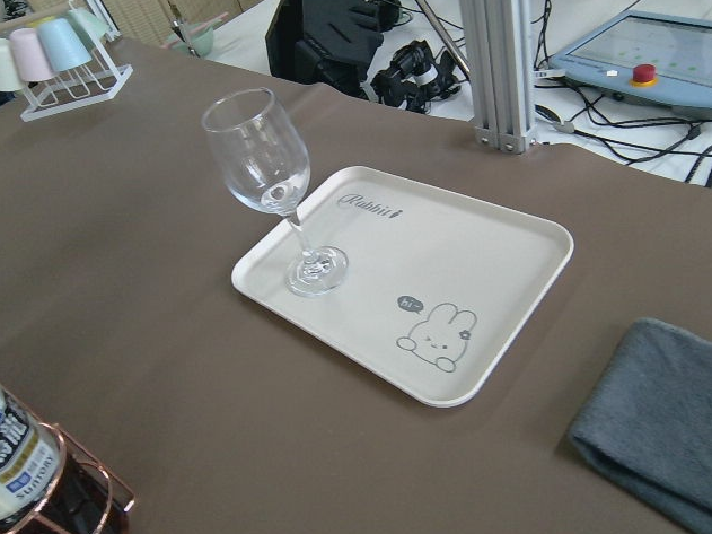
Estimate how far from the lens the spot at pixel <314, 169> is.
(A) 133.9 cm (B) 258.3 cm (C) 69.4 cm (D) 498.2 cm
(C)
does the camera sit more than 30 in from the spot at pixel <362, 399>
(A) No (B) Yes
(A)
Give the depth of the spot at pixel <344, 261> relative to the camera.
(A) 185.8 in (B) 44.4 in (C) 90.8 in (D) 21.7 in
(D)
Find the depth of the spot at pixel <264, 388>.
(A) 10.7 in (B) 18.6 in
(B)
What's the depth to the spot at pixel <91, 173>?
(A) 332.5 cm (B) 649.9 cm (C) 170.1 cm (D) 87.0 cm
(D)
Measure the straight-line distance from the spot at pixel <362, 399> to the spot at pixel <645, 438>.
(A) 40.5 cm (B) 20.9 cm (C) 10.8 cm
(B)
